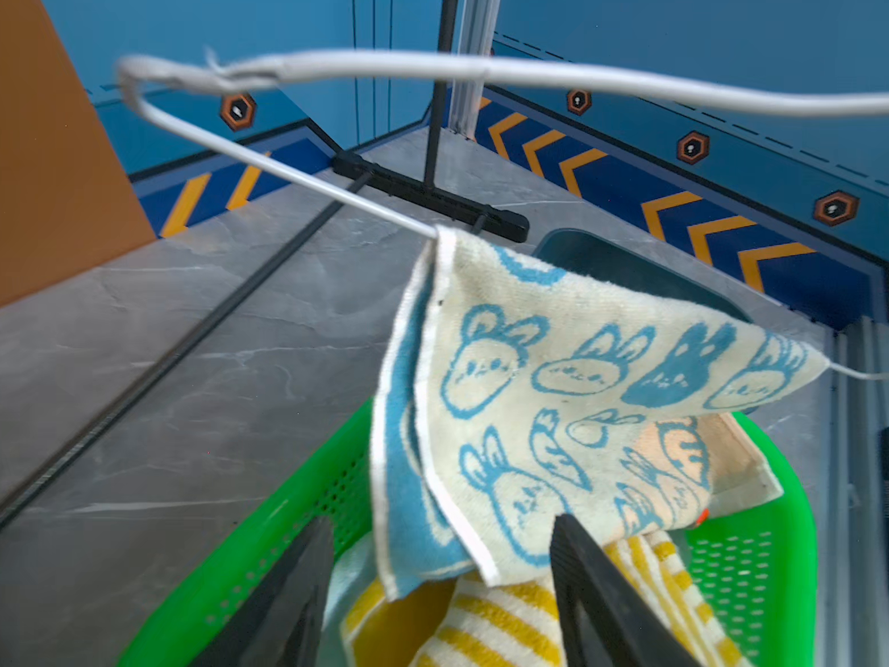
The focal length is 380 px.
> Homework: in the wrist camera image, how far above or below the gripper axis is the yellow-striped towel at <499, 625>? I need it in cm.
10.9cm down
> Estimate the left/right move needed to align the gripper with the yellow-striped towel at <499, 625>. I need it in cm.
2.5cm to the right
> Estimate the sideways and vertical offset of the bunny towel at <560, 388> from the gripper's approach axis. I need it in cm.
6.0cm to the right / 3.2cm down
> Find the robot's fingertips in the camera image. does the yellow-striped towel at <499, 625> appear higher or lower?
lower
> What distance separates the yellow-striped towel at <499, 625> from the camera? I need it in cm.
17.6cm
